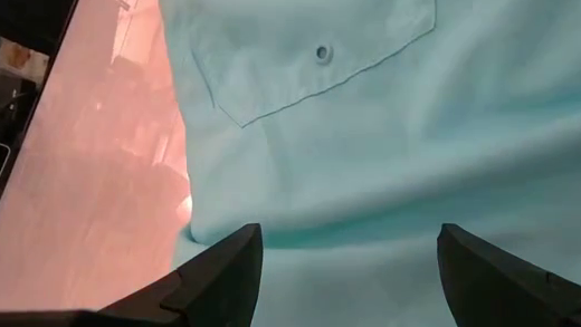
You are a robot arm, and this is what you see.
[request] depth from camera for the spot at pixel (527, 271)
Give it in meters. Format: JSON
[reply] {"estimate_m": 0.069}
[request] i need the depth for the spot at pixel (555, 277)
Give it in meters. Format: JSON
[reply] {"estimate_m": 0.067}
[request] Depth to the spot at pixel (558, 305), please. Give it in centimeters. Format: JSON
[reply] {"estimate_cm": 5.7}
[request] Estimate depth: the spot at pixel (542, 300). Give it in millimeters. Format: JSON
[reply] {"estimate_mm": 58}
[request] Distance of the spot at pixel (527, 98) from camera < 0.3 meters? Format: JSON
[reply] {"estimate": true}
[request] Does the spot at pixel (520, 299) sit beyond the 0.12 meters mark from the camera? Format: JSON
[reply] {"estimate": false}
